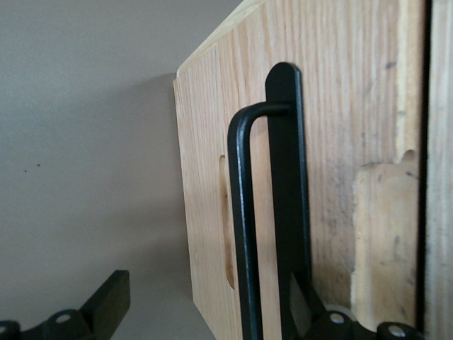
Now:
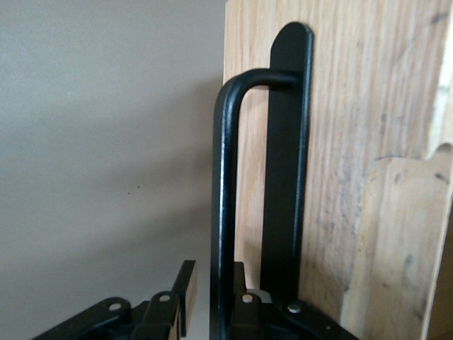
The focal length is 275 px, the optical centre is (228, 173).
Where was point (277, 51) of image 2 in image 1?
moved
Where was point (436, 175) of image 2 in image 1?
moved
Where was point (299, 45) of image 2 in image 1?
moved
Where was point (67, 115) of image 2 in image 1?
out of view
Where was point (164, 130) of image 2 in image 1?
[76, 103]
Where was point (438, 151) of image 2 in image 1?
moved
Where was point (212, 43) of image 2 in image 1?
[139, 19]
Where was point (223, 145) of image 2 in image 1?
moved
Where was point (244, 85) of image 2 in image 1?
moved
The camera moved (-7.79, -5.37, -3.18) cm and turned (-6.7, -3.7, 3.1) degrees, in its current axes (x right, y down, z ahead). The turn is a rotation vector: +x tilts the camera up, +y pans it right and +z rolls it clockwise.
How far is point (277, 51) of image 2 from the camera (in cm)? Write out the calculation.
Same point in image 1: it moved, so can't triangulate
Depth ≈ 13.6 cm
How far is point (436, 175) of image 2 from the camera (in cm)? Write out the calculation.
Same point in image 1: it moved, so can't triangulate
Depth ≈ 8.0 cm
